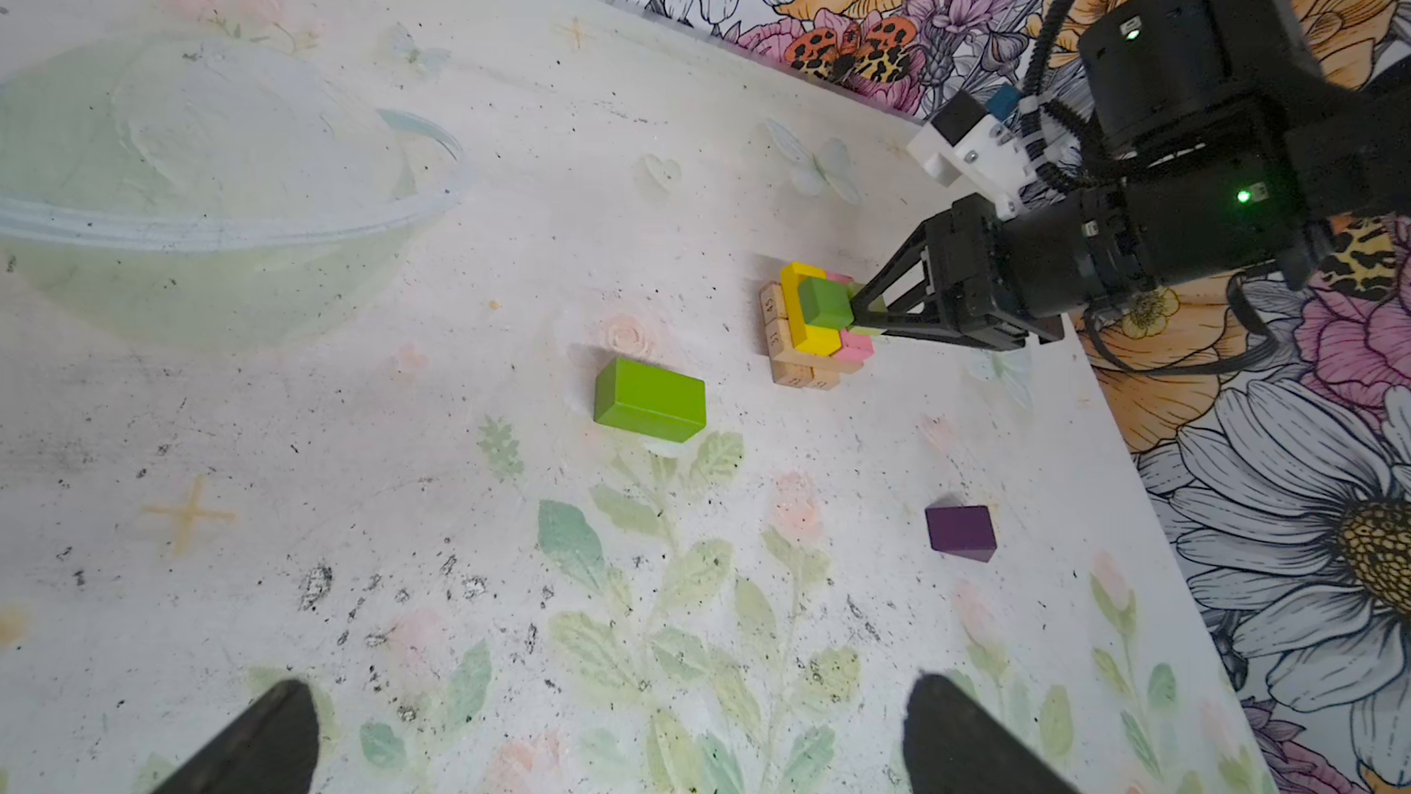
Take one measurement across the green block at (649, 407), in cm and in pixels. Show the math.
Actual size ~ 3.7 cm
Opposite edges: (643, 434), (659, 368)
Apparent size = sqrt((659 - 643)**2 + (434 - 368)**2) = 68 px
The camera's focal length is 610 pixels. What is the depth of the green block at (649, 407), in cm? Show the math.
Depth = focal length * actual size / apparent size = 610 * 3.7 / 68 = 33.2 cm
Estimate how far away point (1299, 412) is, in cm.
56.8
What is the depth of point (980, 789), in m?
0.079
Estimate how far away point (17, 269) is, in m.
0.270
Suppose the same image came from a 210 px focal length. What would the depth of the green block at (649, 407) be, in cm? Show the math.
Depth = focal length * actual size / apparent size = 210 * 3.7 / 68 = 11.4 cm
